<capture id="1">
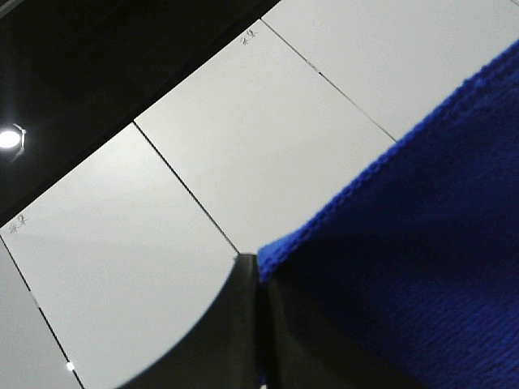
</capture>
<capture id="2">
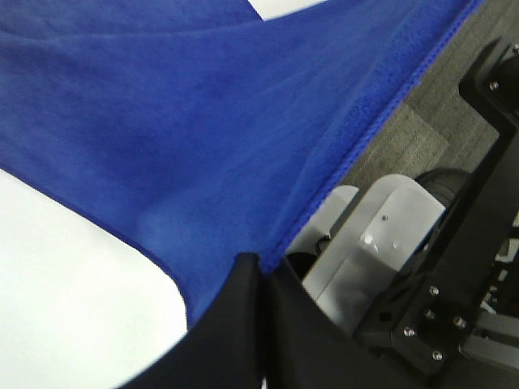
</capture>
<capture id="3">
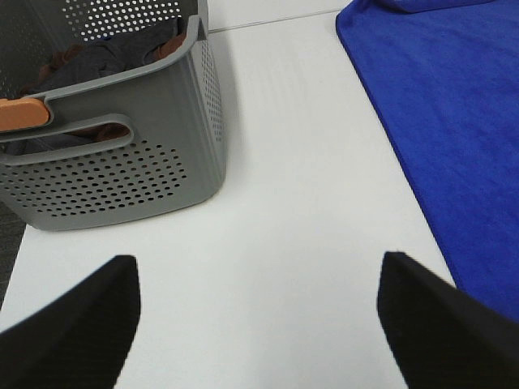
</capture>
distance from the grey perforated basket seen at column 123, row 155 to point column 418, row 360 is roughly 12.5 inches
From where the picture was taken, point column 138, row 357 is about 14.0 inches away.
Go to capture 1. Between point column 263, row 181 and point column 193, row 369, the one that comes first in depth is point column 193, row 369.
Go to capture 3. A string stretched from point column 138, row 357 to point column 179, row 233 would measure 5.0 inches.
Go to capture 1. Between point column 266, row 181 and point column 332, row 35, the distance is 14.2 inches.
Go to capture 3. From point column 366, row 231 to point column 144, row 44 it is 16.5 inches.
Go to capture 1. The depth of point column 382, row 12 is 35.1 inches.
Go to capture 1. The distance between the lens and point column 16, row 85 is 99.8 inches.
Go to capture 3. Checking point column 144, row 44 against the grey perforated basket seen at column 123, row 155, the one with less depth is the grey perforated basket seen at column 123, row 155.
